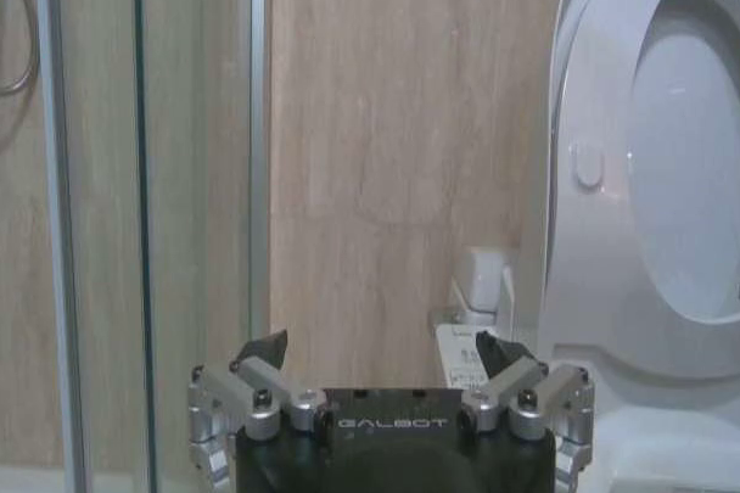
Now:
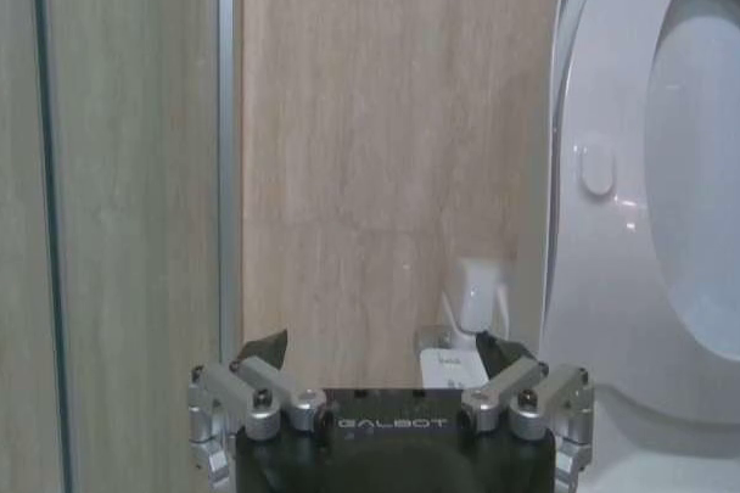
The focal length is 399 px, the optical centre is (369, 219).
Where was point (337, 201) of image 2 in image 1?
[356, 197]
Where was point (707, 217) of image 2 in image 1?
[683, 205]
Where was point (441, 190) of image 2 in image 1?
[450, 186]
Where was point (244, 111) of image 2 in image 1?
[271, 115]
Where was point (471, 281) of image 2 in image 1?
[479, 267]
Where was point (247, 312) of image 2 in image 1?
[273, 299]
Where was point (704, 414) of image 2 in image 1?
[679, 371]
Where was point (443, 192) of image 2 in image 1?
[452, 189]
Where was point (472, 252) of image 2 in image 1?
[479, 243]
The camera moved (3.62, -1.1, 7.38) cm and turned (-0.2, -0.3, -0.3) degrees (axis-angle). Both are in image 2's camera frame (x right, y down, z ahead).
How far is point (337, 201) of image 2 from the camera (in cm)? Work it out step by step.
Same point in image 1: (356, 197)
Lens distortion: small
With the camera's turn undone = (356, 197) rotated by (0.2, 0.3, 0.3) degrees = (358, 196)
Parallax in x = 358 - 337 = 21 px
Pixels from centre = 358 - 369 = -11 px
Depth = (focal length * move right - pixels from centre * move ahead) / parallax = (399 * 3.62 - (-11) * 7.38) / 21 = (1444.38 - (-81.18)) / 21 = 1525.56 / 21 = 72.6 cm
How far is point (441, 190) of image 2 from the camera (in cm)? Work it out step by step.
Same point in image 1: (450, 186)
Lens distortion: small, but non-square pixels can throw off triangulation
Depth by eye ~ 73.6 cm
